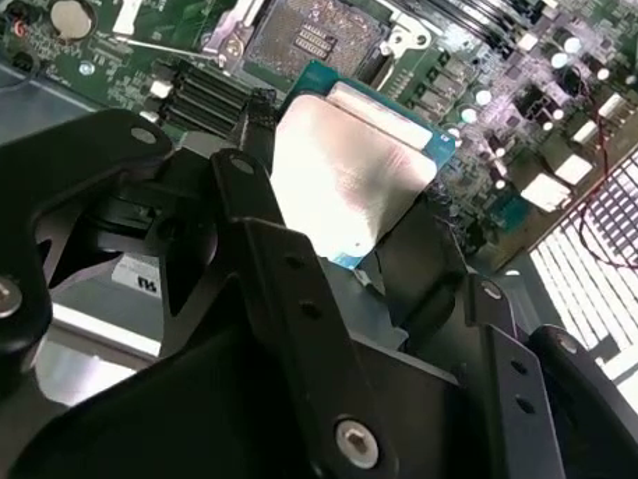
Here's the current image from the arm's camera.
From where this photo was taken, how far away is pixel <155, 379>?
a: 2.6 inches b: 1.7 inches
a: 2.6 inches
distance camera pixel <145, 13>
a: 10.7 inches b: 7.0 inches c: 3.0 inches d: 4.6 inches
a: 10.7 inches
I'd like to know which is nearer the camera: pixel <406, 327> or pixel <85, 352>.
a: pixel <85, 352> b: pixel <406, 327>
b: pixel <406, 327>
